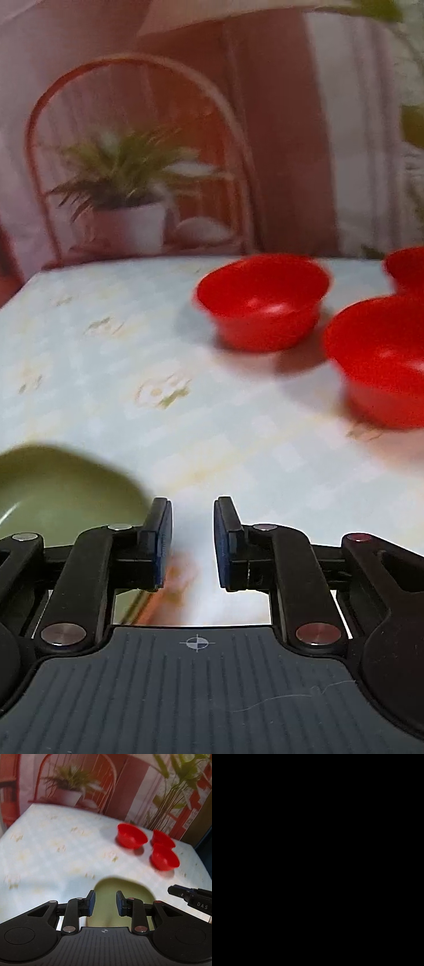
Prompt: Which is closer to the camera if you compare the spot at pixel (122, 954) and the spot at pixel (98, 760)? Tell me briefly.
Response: That would be the spot at pixel (122, 954).

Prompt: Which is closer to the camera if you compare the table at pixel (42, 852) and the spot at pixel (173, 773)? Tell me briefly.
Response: That would be the table at pixel (42, 852).

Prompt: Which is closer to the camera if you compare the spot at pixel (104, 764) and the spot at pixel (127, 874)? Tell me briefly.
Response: That would be the spot at pixel (127, 874).

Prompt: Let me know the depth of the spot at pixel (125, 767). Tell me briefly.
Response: Close to 419 millimetres.

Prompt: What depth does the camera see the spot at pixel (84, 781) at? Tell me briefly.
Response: It's about 478 millimetres away.

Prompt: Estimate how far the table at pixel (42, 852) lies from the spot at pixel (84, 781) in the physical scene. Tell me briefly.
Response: The distance is about 396 millimetres.

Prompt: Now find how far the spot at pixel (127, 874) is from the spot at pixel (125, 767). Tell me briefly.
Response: approx 456 millimetres

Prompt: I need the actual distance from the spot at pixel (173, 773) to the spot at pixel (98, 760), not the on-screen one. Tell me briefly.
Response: Looks like 346 millimetres.

